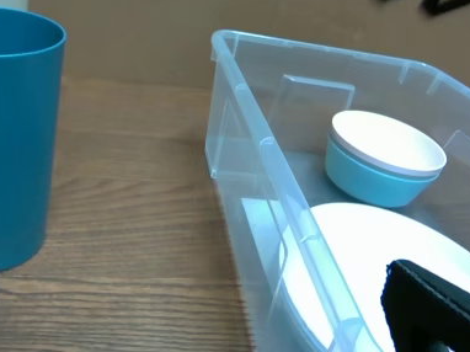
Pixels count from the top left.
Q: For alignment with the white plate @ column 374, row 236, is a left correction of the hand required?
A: no
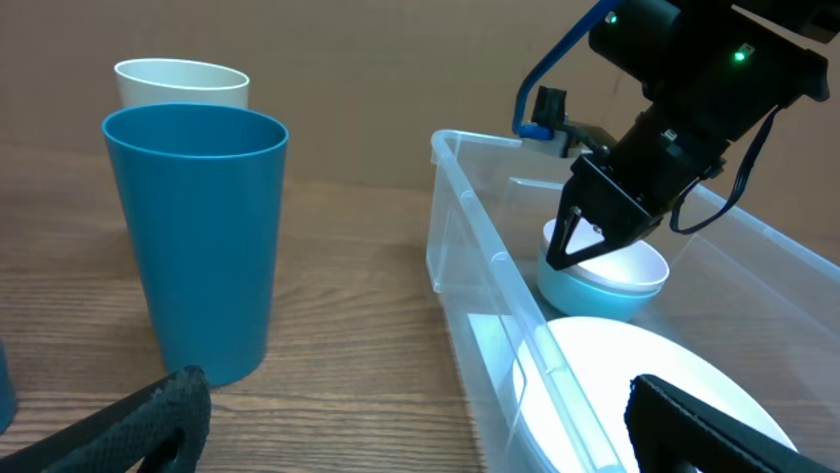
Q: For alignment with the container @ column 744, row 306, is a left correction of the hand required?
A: no
